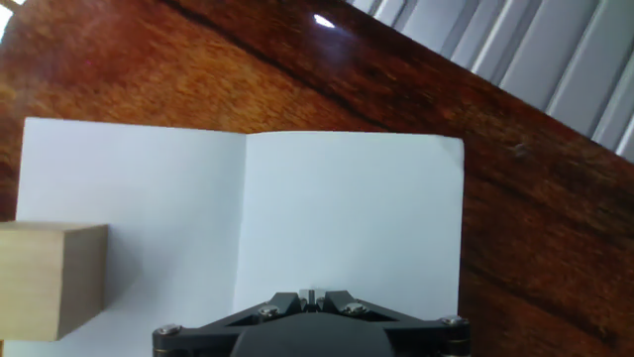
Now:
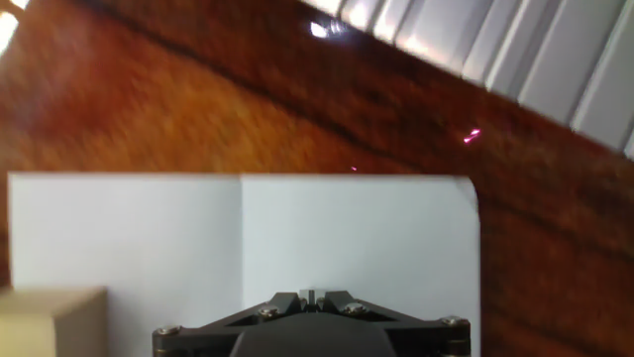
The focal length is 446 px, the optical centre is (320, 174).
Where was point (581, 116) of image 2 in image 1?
[554, 106]
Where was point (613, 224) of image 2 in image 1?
[580, 201]
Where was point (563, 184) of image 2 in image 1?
[536, 162]
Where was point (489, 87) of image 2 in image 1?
[474, 73]
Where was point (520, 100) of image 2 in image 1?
[501, 86]
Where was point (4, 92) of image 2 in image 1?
[29, 43]
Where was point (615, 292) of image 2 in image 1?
[580, 262]
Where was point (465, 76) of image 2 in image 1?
[452, 61]
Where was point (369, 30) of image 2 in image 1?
[371, 13]
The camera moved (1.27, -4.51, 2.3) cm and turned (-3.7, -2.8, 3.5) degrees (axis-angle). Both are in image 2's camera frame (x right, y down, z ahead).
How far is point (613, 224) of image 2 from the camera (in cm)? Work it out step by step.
Match in image 1: (580, 201)
Lens distortion: small
Corrected for the turn = (580, 201) rotated by (3.7, 2.8, -3.5) degrees = (610, 155)
Disparity in y = 155 − 224 = -69 px
Pixels from centre = 155 − 174 = -19 px
Depth = (focal length × move down − pixels from centre × move ahead) / disparity = (446 × (-4.51) − (-19) × 2.3) / (-69) = (-2011.46 − (-43.7)) / (-69) = -1967.76 / (-69) = 28.5 cm
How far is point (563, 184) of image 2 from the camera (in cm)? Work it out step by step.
Match in image 1: (536, 162)
Lens distortion: small
Corrected for the turn = (536, 162) rotated by (3.7, 2.8, -3.5) degrees = (563, 118)
Disparity in y = 118 − 184 = -66 px
Pixels from centre = 118 − 174 = -56 px
Depth = (focal length × move down − pixels from centre × move ahead) / disparity = (446 × (-4.51) − (-56) × 2.3) / (-66) = (-2011.46 − (-128.8)) / (-66) = -1882.66 / (-66) = 28.5 cm
